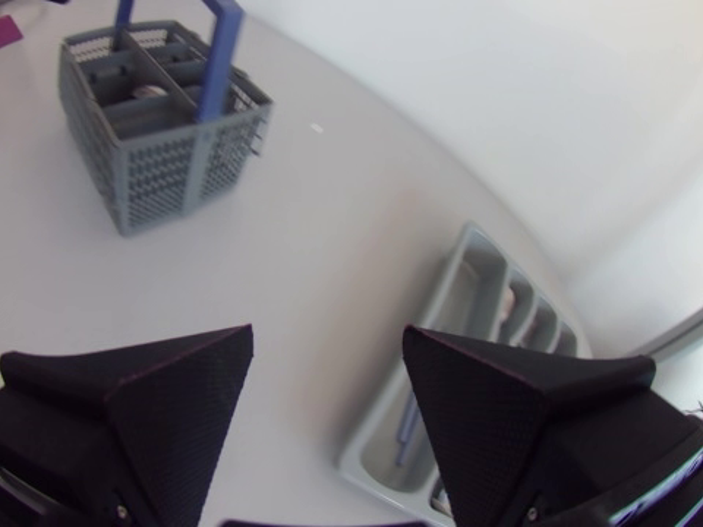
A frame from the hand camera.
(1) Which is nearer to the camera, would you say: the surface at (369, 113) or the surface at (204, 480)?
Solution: The surface at (204, 480)
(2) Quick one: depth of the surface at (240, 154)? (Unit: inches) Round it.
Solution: 11 in
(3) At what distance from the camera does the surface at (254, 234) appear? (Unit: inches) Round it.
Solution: 13 in
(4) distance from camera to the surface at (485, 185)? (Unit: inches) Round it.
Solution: 27 in
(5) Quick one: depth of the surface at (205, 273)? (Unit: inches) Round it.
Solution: 11 in
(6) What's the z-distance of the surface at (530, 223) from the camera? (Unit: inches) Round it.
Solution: 27 in
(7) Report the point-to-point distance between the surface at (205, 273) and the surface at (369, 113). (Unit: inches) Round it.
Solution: 19 in
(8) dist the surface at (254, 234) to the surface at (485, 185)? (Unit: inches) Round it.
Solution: 22 in
